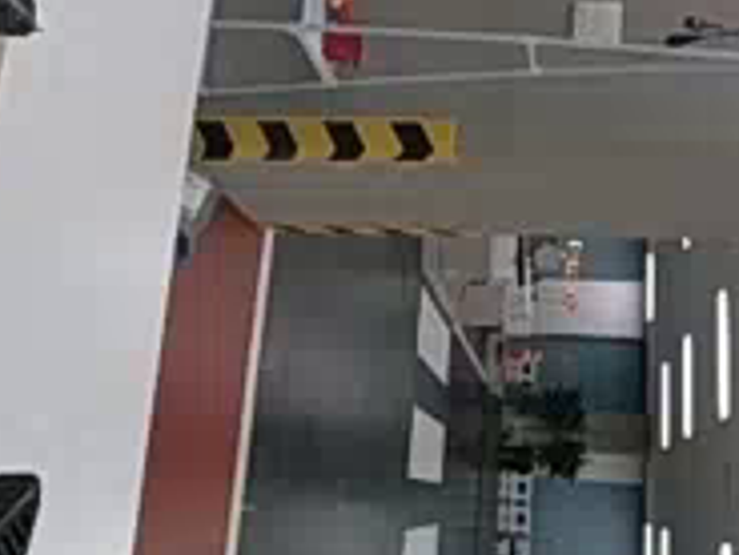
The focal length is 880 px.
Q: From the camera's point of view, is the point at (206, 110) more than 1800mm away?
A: yes
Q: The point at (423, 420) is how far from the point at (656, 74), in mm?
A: 5302mm
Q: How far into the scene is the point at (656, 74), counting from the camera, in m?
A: 2.246m
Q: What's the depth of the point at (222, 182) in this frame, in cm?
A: 276.4cm
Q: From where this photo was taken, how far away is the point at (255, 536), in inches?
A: 131.2in
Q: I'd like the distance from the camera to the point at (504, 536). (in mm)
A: 14102mm
